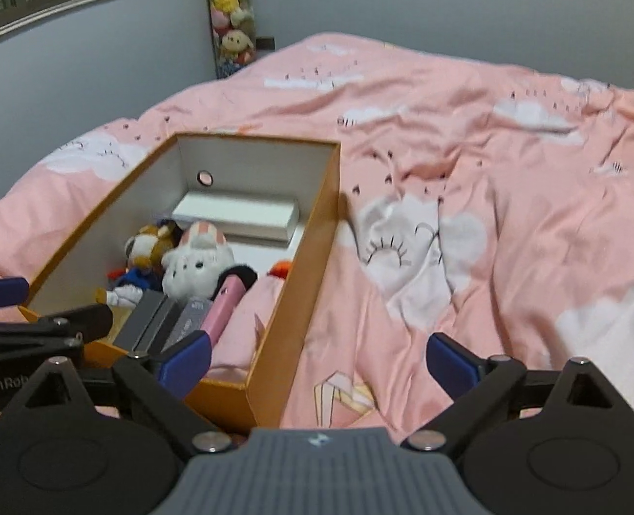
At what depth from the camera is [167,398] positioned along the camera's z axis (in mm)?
68

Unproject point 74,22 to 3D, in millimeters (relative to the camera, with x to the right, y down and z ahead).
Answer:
(-1008, -957, 1008)

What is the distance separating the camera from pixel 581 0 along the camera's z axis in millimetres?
1029

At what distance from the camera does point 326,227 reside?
1.188ft

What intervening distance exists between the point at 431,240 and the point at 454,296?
0.07 m

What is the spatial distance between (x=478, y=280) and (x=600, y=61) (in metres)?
1.79

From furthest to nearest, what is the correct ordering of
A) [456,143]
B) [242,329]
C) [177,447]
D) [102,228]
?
[456,143] > [102,228] > [242,329] > [177,447]

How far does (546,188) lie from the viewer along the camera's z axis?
0.33m

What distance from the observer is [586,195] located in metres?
0.30

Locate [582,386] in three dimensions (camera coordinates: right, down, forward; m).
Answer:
(0.067, 0.033, 0.069)

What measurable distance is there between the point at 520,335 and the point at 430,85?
1.834ft

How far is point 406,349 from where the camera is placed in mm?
322

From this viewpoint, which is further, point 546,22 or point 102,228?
point 546,22

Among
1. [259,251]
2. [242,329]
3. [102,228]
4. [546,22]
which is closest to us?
[242,329]

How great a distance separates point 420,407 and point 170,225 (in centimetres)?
29.8

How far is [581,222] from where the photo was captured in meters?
0.27

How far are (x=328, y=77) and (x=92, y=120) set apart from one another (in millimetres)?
1127

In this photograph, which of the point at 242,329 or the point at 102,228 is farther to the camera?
the point at 102,228

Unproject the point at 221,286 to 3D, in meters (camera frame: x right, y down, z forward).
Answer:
(-0.081, 0.025, 0.303)

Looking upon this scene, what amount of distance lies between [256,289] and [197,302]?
54 millimetres

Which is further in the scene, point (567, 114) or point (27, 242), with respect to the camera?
point (567, 114)

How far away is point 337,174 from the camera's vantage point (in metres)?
0.40

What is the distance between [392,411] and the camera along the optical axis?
0.943 feet
